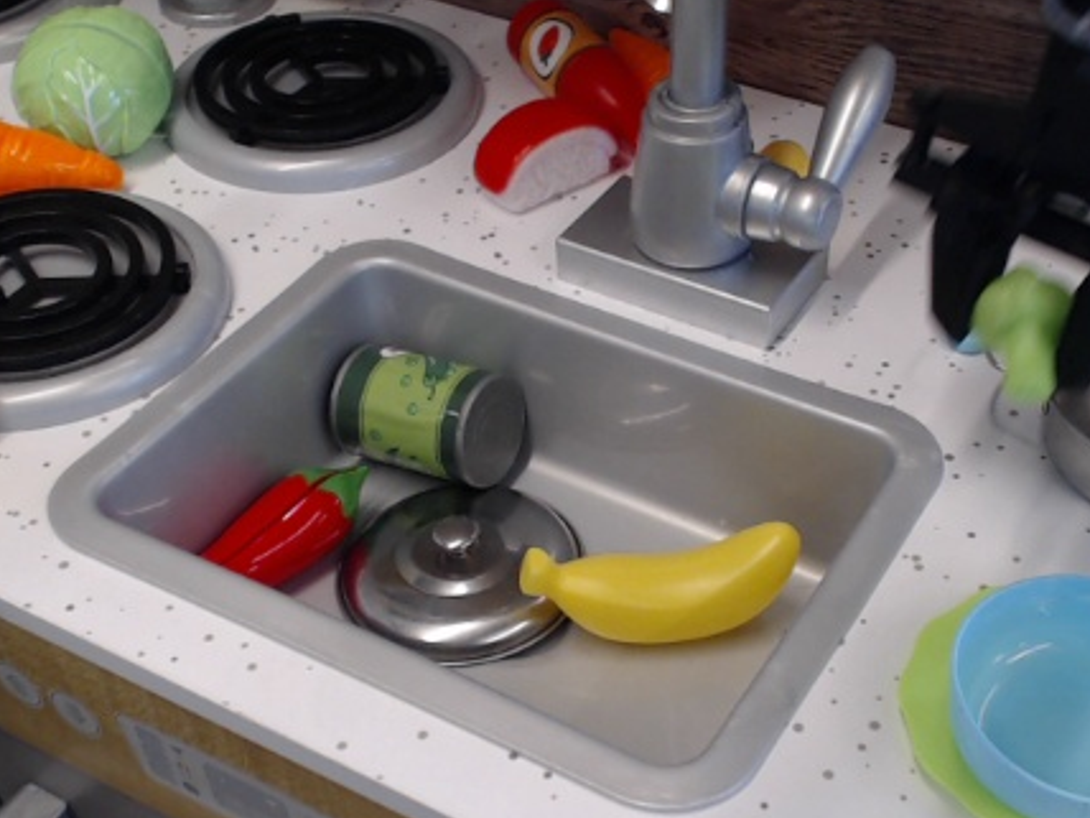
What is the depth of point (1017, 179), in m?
0.45
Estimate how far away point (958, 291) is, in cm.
45.9
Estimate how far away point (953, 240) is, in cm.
44.9
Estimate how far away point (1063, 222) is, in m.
0.44
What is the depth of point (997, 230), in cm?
45.9
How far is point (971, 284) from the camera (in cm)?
46.3
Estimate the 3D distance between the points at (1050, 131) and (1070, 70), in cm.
1.8
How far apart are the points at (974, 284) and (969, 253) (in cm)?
1.9
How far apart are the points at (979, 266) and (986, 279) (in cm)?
1.4
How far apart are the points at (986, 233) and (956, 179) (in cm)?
2.0
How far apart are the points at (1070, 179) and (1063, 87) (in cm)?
2.6
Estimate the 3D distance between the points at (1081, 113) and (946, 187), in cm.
4.7
